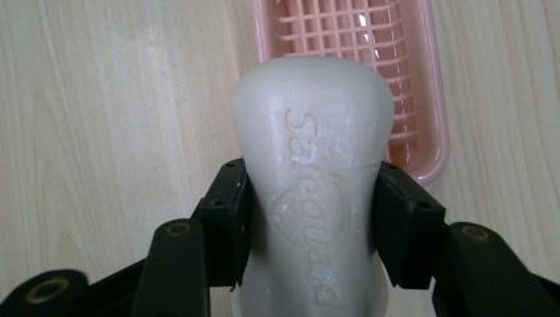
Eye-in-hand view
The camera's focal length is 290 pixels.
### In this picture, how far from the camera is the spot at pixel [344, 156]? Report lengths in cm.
6.8 cm.

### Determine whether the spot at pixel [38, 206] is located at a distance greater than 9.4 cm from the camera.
Yes.

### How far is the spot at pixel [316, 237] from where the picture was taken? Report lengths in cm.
6.8 cm.

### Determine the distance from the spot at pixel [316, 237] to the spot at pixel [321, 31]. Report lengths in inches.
4.7 in.

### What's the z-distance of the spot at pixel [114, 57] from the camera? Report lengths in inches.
6.7 in.

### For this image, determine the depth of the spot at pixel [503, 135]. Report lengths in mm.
166 mm.

